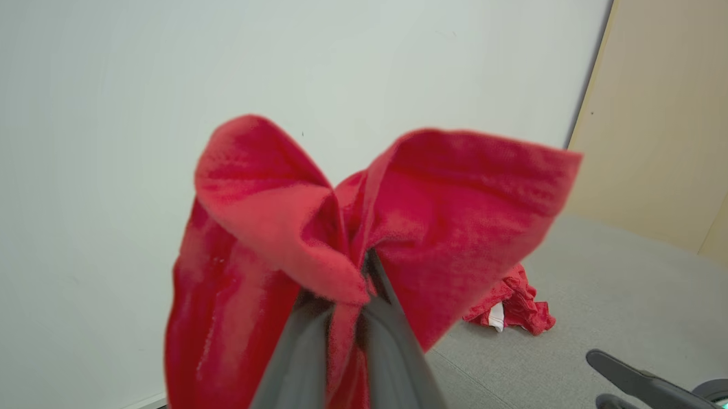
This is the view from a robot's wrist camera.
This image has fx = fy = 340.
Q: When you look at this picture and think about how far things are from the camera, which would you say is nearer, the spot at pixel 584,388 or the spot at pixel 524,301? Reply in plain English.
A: The spot at pixel 584,388, I think.
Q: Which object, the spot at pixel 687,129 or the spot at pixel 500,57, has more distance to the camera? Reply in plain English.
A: The spot at pixel 687,129 is the more distant one.
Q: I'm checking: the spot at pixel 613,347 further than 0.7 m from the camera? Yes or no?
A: no
